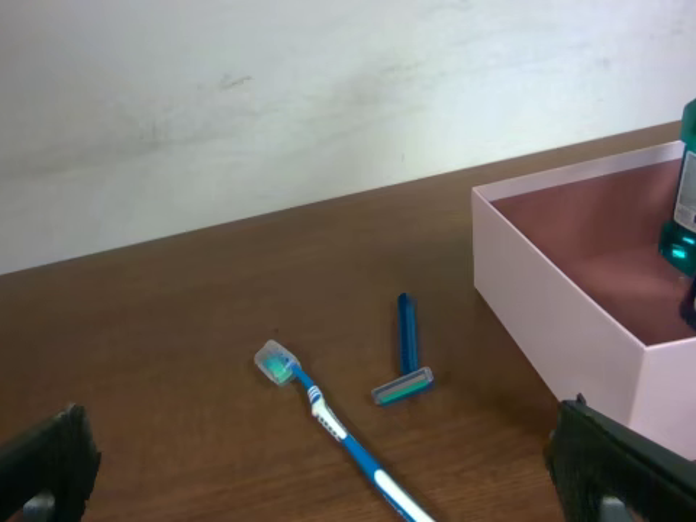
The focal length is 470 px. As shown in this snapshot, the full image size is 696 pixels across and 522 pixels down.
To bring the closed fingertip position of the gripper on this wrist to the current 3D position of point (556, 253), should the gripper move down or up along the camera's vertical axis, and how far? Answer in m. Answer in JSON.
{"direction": "up", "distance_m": 0.041}

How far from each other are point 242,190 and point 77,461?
54.4cm

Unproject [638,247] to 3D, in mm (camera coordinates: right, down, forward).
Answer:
(249, -12, 414)

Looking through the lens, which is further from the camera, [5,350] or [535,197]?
[5,350]

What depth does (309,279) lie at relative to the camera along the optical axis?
47.0 centimetres

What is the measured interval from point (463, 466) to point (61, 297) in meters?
0.473

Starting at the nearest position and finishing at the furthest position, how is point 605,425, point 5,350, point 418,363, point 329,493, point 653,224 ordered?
point 605,425
point 329,493
point 418,363
point 653,224
point 5,350

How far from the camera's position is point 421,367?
34.1cm

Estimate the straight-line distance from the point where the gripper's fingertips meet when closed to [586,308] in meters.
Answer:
0.189

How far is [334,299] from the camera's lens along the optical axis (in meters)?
0.433

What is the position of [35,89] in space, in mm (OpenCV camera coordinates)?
(-354, -195, 513)

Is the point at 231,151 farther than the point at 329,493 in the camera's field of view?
Yes

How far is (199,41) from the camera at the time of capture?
516 mm

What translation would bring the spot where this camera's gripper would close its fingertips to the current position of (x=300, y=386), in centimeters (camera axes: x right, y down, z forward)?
(-3.0, 5.8, 24.9)

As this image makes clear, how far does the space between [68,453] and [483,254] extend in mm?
327

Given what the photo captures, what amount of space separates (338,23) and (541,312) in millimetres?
405

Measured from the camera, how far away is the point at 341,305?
1.384 ft

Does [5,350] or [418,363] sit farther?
[5,350]

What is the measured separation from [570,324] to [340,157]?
40.8 centimetres

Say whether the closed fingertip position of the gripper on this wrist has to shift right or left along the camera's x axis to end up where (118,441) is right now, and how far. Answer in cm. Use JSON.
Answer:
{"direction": "left", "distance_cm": 15.8}

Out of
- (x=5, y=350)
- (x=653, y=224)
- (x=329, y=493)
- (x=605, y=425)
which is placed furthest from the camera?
(x=5, y=350)

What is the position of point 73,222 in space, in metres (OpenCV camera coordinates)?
(-0.357, -0.050, 0.592)

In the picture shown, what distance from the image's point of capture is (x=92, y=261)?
23.33 inches

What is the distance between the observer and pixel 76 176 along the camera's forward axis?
1.854ft

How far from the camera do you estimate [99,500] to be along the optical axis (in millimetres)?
285

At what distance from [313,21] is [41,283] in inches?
17.90

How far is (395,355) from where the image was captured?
356 millimetres
